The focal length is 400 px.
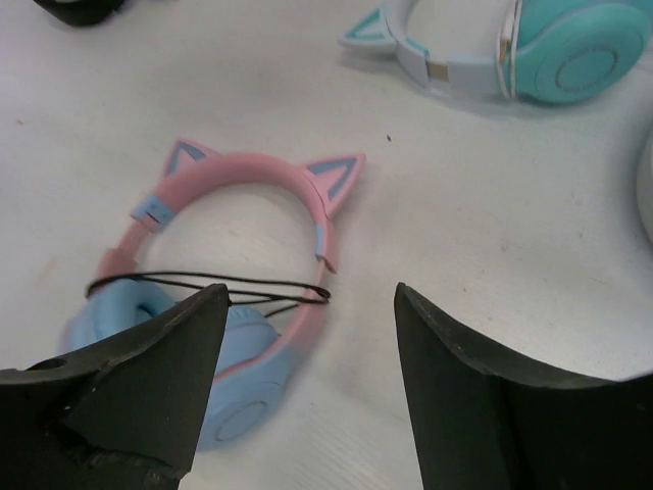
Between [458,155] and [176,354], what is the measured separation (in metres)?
0.254

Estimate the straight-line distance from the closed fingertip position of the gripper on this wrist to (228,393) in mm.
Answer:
97

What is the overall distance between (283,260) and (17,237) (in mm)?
270

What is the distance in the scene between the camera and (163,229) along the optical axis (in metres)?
0.336

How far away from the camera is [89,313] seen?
23.9 cm

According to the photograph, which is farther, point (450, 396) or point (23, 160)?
point (23, 160)

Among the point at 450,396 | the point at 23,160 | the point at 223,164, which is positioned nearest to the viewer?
the point at 450,396

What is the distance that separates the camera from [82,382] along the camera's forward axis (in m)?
0.063

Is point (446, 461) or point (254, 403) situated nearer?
point (446, 461)

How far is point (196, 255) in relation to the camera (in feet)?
1.049

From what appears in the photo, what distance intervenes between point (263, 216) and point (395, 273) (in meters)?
0.113

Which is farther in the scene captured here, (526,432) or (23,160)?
(23,160)

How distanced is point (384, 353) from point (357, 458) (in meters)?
0.066

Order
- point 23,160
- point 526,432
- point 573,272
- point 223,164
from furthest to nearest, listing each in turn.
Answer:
point 23,160 > point 223,164 > point 573,272 > point 526,432

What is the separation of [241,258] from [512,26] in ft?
0.793

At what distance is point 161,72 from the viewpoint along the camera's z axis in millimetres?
396

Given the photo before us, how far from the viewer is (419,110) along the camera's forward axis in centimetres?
31.2

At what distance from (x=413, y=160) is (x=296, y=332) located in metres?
0.157

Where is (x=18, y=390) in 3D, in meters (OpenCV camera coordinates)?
(-0.039, 0.017, 0.049)

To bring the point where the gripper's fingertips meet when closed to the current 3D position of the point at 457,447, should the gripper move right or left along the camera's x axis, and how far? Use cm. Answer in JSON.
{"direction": "right", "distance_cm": 3.2}

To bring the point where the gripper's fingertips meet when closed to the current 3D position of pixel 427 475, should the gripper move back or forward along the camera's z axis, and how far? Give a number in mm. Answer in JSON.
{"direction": "back", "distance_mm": 46}

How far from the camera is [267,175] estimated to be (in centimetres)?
30.5

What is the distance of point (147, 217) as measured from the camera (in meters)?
0.317

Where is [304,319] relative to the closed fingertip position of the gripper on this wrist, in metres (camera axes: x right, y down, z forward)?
(-0.007, 0.023, 0.084)

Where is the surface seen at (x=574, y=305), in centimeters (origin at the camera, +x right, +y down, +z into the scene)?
(15.2, 3.4, 24.3)

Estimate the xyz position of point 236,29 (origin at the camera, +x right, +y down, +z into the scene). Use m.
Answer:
(-0.089, -0.218, 0.389)

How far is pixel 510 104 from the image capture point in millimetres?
295
